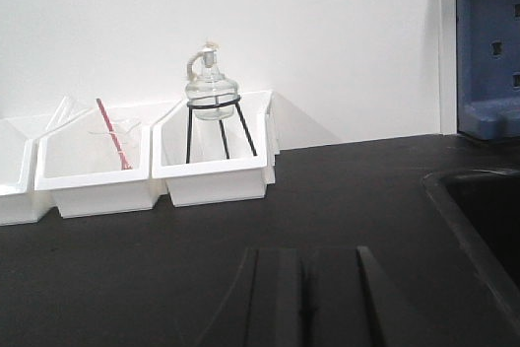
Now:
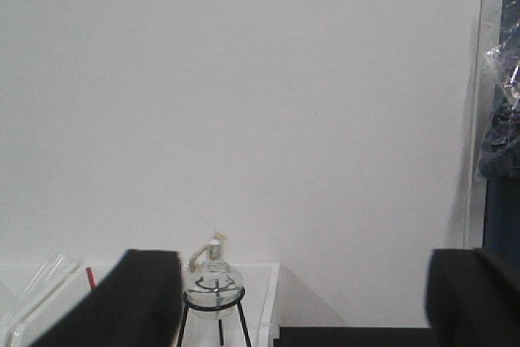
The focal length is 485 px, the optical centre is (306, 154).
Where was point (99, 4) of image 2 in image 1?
out of view
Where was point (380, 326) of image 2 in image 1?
[370, 140]
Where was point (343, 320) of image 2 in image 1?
[336, 138]
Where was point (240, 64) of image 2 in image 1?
out of view
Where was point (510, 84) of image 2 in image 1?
out of view
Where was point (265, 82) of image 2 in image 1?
out of view
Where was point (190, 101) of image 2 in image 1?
out of view
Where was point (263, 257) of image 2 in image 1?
[256, 86]
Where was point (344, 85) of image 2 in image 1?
out of view
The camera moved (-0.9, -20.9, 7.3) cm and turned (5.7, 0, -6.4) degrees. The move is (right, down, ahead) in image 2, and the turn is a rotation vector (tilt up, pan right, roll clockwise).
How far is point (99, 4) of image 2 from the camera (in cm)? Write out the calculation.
In image 1: out of view, so can't triangulate
Depth by eye ≈ 69.5 cm
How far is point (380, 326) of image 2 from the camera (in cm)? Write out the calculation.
In image 1: (370, 140)
Lens distortion: small
With the camera's turn undone = (370, 140) rotated by (-5.7, 0, 6.4) degrees = (369, 195)
Parallax in y = 195 − 326 = -131 px
Pixels from centre = 195 − 154 = 41 px
Depth = (focal length × move down − pixels from centre × move ahead) / parallax = (485 × (-20.9) − 41 × 7.3) / (-131) = (-10136.5 − 299.3) / (-131) = -10435.8 / (-131) = 79.7 cm
